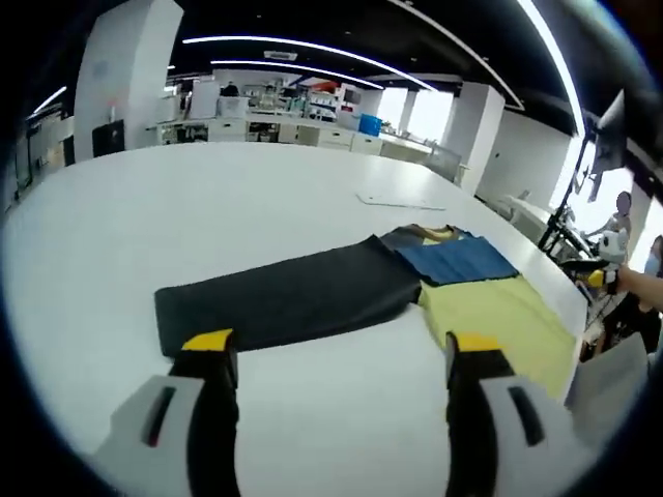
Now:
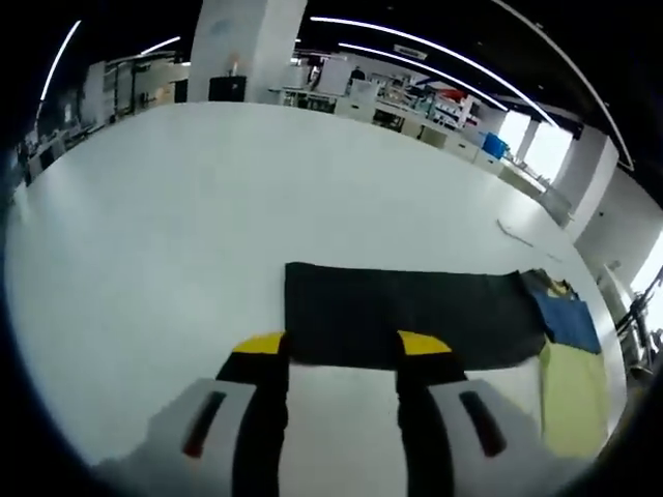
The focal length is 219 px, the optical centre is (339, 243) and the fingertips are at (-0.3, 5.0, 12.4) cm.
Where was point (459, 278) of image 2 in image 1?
[308, 259]
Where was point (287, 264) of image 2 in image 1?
[155, 292]
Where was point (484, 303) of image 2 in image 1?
[335, 273]
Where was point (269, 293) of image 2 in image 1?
[148, 318]
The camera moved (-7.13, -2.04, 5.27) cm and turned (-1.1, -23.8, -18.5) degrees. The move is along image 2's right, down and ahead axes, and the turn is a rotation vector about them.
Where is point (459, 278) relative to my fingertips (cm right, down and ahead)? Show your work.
Match in image 1: (308, 259)
Lens distortion: too large to triangulate
Depth by eye ≈ 22.7 cm
Right of the camera ≈ 14.0 cm
Down from the camera ≈ 4.1 cm
From the fingertips = (right, down, depth) − fingertips = (14.0, 4.1, 22.7) − (-0.3, 5.0, 12.4) = (14.3, -0.9, 10.3) cm
Is that point where the fingertips would close? no
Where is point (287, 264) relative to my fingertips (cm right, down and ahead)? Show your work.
Match in image 1: (155, 292)
Lens distortion: too large to triangulate
Depth by eye ≈ 19.1 cm
Right of the camera ≈ -4.7 cm
Down from the camera ≈ 1.9 cm
From the fingertips = (right, down, depth) − fingertips = (-4.7, 1.9, 19.1) − (-0.3, 5.0, 12.4) = (-4.4, -3.1, 6.7) cm
Is that point where the fingertips would close? no
